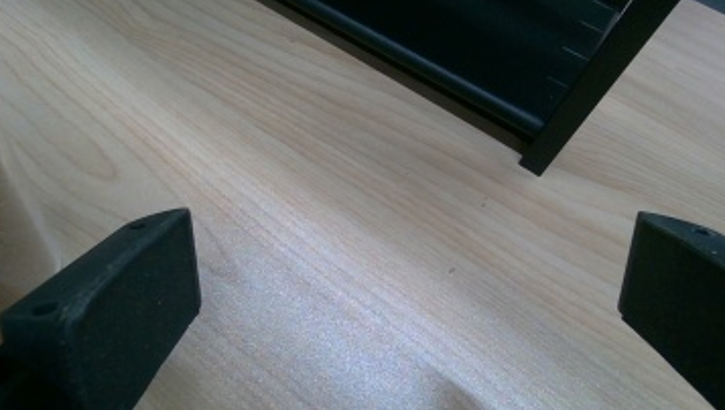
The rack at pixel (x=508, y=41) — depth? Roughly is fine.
I'd say 25cm.
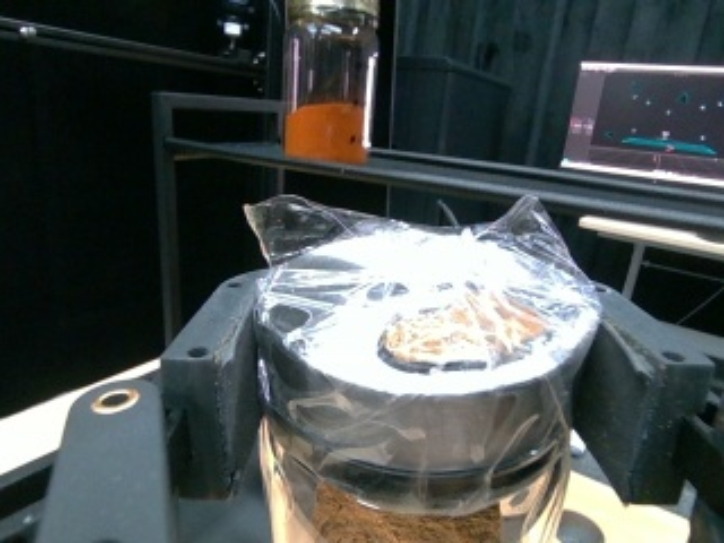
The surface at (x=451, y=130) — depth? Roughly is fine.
I'd say 168cm.
